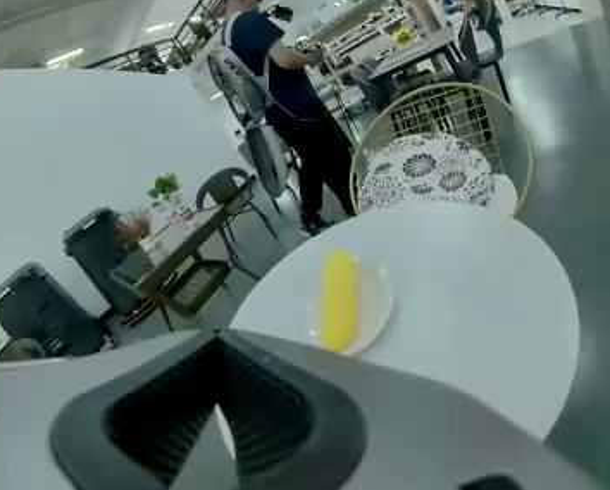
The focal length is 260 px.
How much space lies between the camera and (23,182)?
1582 mm

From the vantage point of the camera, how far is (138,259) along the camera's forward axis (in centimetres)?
128.9

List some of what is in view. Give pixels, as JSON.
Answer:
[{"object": "corn", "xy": [335, 297]}]

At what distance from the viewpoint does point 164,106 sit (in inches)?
114.68

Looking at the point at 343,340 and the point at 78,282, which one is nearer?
the point at 343,340

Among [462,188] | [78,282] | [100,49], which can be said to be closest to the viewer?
[462,188]

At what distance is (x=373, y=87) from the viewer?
72.33 inches

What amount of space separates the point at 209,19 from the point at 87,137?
13.941 ft

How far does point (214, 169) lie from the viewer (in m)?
3.354

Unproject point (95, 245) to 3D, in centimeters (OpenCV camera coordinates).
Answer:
(-176.5, 5.9, 177.4)

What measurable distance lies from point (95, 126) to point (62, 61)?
403.9 cm

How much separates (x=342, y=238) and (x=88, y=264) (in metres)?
2.267

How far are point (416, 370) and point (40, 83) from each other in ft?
12.819

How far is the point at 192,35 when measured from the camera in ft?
14.779

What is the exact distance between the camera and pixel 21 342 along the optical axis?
113.9 centimetres

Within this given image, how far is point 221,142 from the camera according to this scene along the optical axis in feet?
11.638

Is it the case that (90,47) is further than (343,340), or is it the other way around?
(90,47)

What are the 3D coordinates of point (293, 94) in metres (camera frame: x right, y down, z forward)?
(-0.024, -0.777, 1.243)
